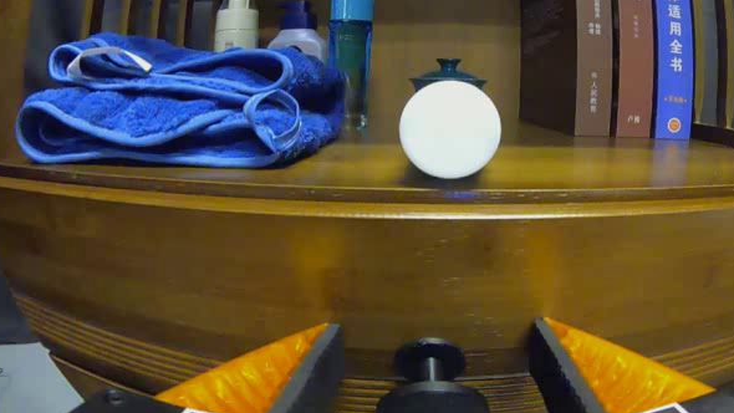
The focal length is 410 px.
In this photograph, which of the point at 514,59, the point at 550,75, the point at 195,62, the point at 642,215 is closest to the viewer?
the point at 642,215

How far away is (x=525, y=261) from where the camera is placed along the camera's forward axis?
128mm

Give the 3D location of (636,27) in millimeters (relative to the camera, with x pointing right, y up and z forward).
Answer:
(223, 170, 255)

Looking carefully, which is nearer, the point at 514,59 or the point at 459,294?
the point at 459,294

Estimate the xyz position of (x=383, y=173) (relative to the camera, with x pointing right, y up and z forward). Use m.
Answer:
(0.007, 0.015, 0.165)

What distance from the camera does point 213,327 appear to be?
15.4cm

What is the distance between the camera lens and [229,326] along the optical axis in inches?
6.01

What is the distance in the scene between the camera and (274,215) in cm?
13.4

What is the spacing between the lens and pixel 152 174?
160 mm

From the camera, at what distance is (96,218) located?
0.15 metres

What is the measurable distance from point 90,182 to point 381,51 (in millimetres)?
377

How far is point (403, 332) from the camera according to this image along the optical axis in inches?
5.61

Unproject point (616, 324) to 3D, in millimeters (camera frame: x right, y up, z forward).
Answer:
(94, -56, 132)

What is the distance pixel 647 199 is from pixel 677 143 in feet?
0.64

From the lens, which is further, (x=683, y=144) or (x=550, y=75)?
(x=550, y=75)

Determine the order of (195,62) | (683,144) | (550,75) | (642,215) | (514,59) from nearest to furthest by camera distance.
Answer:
(642,215), (195,62), (683,144), (550,75), (514,59)

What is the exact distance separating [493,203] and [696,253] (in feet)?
0.29

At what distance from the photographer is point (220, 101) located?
0.18 metres

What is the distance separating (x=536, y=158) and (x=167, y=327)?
0.669 feet

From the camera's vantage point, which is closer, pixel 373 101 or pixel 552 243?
pixel 552 243

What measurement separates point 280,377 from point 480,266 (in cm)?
7.6

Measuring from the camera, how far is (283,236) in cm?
13.6

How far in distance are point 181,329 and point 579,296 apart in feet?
0.53
